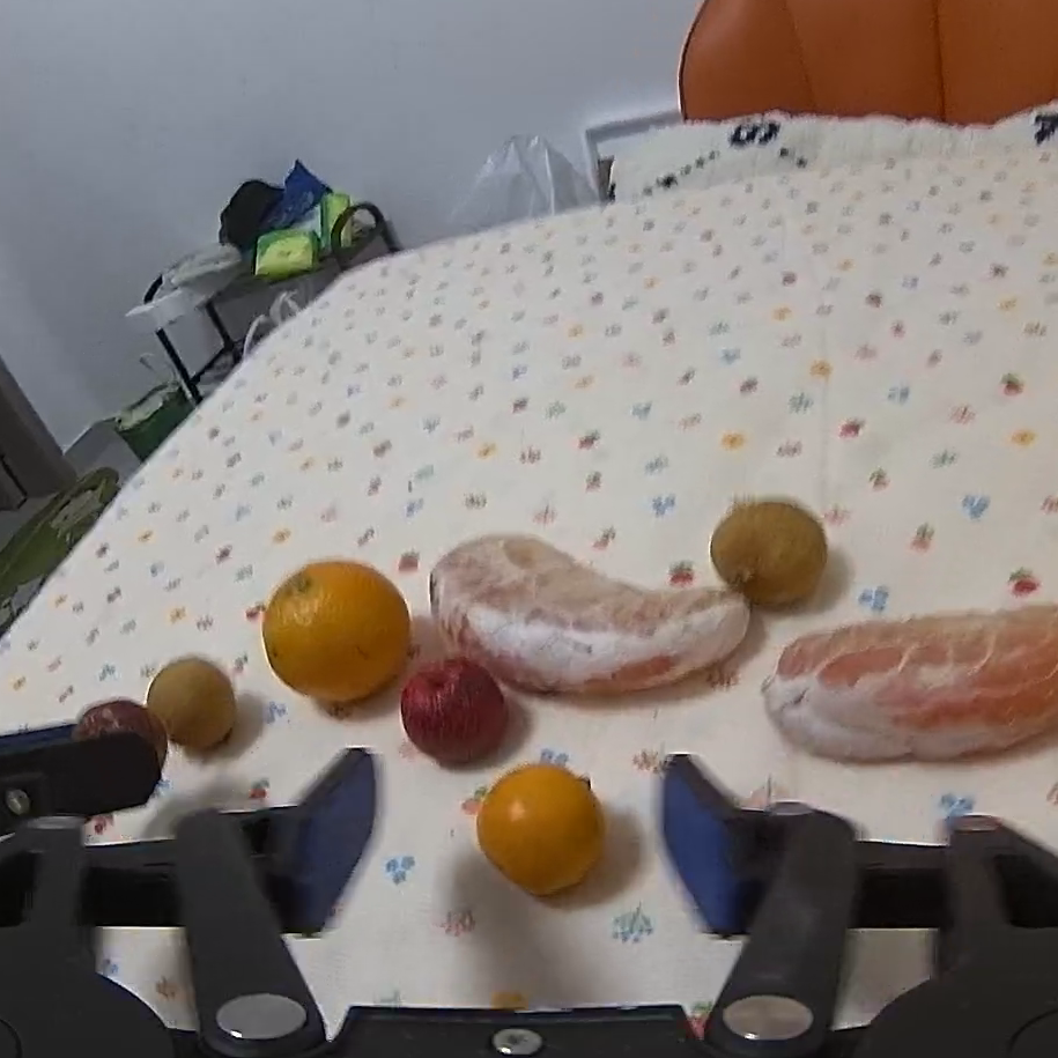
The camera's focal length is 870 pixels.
If you rotated the image a half turn, which side of the small orange fruit seen at (539,819) would the large round orange seen at (333,630) be on, left or right? Return JSON.
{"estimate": "right"}
Answer false or true: the large round orange seen at (333,630) is to the right of the small orange fruit seen at (539,819). Return JSON.
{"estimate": "false"}
Scanning the photo from top to bottom, do you reach the large round orange seen at (333,630) after the small orange fruit seen at (539,819)? Return JSON.
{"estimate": "no"}
